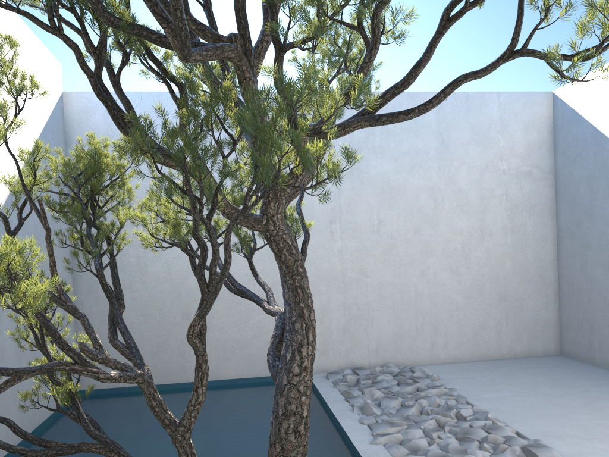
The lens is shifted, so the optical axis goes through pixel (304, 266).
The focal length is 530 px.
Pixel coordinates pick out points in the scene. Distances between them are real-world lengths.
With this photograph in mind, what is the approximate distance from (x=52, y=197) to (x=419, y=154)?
343 centimetres

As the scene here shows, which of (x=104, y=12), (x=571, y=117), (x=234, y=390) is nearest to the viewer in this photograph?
(x=104, y=12)

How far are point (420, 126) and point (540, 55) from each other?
4.07 m

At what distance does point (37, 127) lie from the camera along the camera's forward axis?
13.5 feet

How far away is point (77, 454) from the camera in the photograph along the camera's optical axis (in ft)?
11.1

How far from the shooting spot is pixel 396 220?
5.27 m

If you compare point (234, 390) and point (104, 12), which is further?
point (234, 390)

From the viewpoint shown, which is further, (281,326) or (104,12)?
(281,326)

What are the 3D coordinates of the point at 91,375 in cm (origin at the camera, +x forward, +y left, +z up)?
(181, 73, -38)

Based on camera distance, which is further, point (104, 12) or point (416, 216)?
point (416, 216)

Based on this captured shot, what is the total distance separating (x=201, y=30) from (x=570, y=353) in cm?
502

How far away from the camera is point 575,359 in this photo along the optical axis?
5277 mm

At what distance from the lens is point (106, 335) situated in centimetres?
491

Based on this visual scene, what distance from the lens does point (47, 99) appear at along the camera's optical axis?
4.40m

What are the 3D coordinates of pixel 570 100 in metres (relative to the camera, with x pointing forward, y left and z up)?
(5.21, -2.63, 1.65)

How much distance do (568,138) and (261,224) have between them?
14.1 feet

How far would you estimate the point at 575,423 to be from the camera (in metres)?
3.41

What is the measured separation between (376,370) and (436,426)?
1.56m

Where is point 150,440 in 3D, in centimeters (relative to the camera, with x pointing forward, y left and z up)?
(359, 105, -119)

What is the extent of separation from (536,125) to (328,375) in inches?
132

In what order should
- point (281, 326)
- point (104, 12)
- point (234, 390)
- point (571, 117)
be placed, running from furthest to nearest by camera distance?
1. point (571, 117)
2. point (234, 390)
3. point (281, 326)
4. point (104, 12)

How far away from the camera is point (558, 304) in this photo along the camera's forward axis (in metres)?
5.53

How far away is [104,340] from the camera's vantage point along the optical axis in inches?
193
